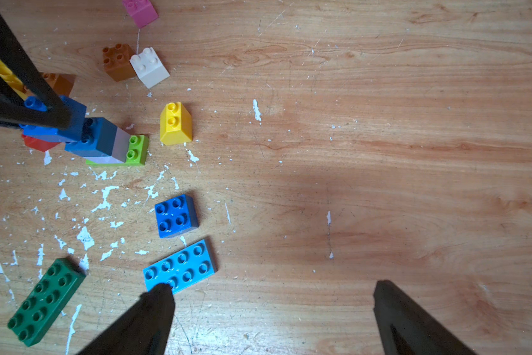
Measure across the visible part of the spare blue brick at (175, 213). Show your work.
Physical size: about 3.3 cm
Opposite edges: (171, 198), (180, 233)
Size in pixels = sqrt((180 - 171)^2 + (233 - 198)^2) = 36 px
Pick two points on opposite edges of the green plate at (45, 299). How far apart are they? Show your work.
Physical size: about 3.2 cm
Opposite edges: (32, 290), (60, 312)
Size in pixels = sqrt((60 - 32)^2 + (312 - 290)^2) = 36 px
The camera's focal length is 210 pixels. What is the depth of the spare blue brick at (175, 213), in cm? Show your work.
Distance = focal length * physical size / size in pixels = 210 * 3.3 / 36 = 19.2 cm
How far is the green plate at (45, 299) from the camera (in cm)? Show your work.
Distance = focal length * physical size / size in pixels = 210 * 3.2 / 36 = 18.7 cm
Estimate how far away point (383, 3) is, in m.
0.291
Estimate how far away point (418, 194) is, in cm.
22.0
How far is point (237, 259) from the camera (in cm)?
21.2
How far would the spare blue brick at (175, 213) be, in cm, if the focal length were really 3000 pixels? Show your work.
Distance = focal length * physical size / size in pixels = 3000 * 3.3 / 36 = 275.0 cm
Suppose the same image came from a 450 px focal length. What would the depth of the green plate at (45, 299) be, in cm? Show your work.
Distance = focal length * physical size / size in pixels = 450 * 3.2 / 36 = 40.0 cm
